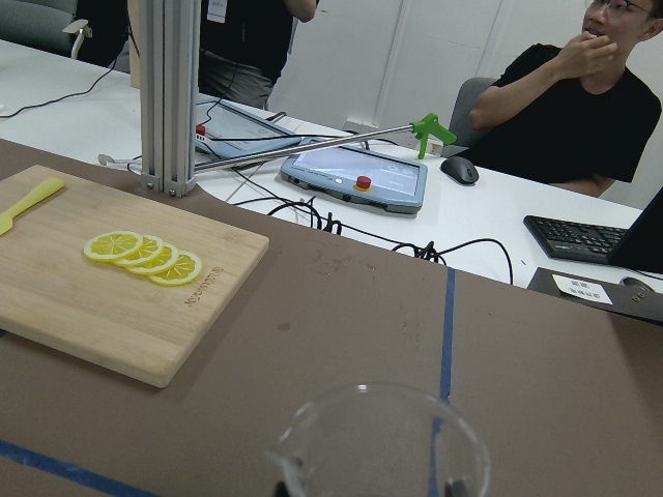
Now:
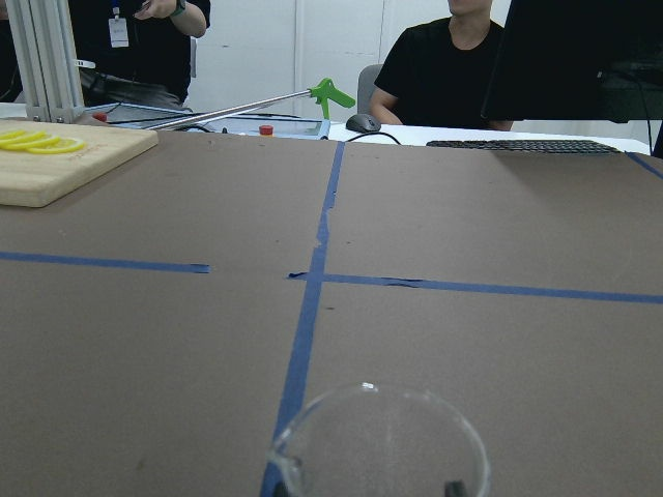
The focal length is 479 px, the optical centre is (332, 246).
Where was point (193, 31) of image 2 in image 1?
[299, 13]
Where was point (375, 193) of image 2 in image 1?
[490, 401]
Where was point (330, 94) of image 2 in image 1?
[433, 131]
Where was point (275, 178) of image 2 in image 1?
[386, 350]
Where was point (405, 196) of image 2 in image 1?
[521, 414]
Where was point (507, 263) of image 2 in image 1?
out of view
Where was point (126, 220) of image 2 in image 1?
[245, 429]
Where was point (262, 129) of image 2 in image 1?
[360, 183]
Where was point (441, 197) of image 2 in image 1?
[559, 422]
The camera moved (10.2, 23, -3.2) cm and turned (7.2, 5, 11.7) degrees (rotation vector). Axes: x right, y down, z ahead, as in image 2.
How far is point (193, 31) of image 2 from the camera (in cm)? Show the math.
Same point in image 1: (299, 13)
Lens distortion: small
With the camera's turn undone = (299, 13) rotated by (-7.2, -5, -11.7) degrees = (220, 96)
Disparity in y = 96 − 31 = 65 px
Pixels from centre = 96 − 246 = -150 px
Depth = (focal length × move down − pixels from centre × move ahead) / disparity = (479 × 23 − (-150) × (-3.2)) / 65 = (11017 − 480) / 65 = 10537 / 65 = 162.1 cm
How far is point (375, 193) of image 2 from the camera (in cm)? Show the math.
Same point in image 1: (490, 401)
Lens distortion: small
With the camera's turn undone = (490, 401) rotated by (-7.2, -5, -11.7) degrees = (486, 432)
Disparity in y = 432 − 193 = 239 px
Pixels from centre = 432 − 246 = 186 px
Depth = (focal length × move down − pixels from centre × move ahead) / disparity = (479 × 23 − 186 × (-3.2)) / 239 = (11017 − (-595.2)) / 239 = 11612.2 / 239 = 48.6 cm
